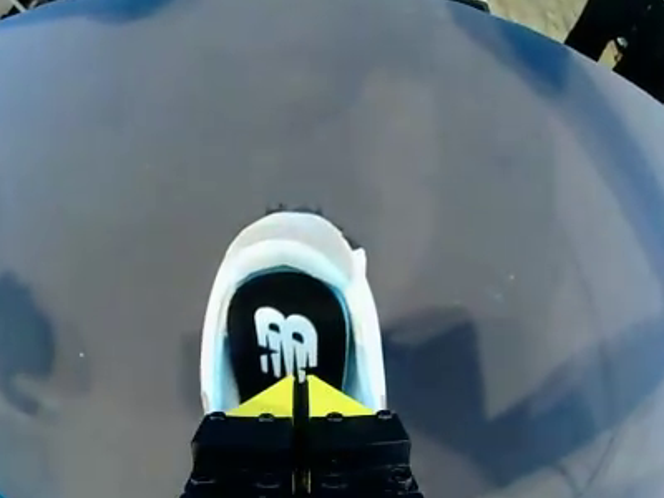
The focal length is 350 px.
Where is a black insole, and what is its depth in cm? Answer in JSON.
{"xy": [302, 336], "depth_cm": 16.2}
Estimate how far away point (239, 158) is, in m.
0.261
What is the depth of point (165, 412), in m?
0.235
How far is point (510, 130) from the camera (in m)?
0.260
